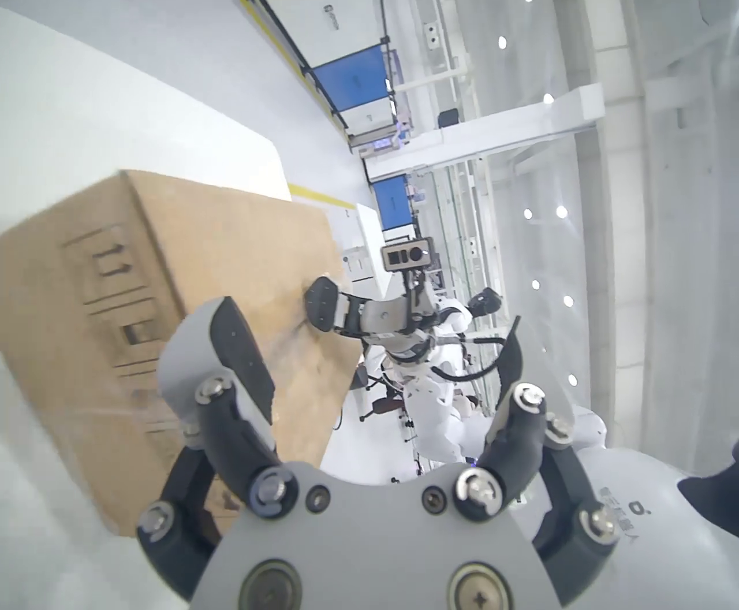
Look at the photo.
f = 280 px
Q1. How far is point (x=346, y=427) from where the picture was taken?
A1. 8 ft

Q2. Tell me the distance from the viewpoint to the office chair at (x=384, y=405).
A2. 10 ft

Q3. Please tell me the depth of point (x=277, y=40) as seen from the camera.
A3. 8 ft

Q4. Is point (x=514, y=227) or is the heavy white beam at (x=519, y=116) the farther one from the camera?
A4. Point (x=514, y=227)

Q5. I'm trying to tell which is farther from the camera, point (x=112, y=490) or point (x=425, y=338).
A5. Point (x=425, y=338)

Q6. What's farther from the viewpoint: point (x=156, y=445) or point (x=588, y=205)?
A6. Point (x=588, y=205)

